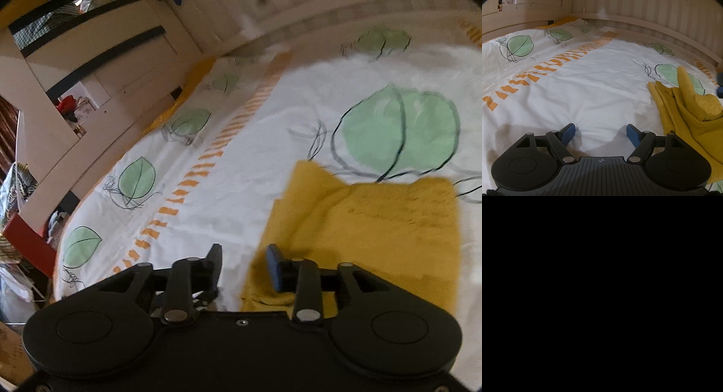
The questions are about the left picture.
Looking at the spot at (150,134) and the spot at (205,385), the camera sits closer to the spot at (205,385).
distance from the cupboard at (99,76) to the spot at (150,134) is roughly 0.446 meters
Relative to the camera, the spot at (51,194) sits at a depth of 0.612 meters.
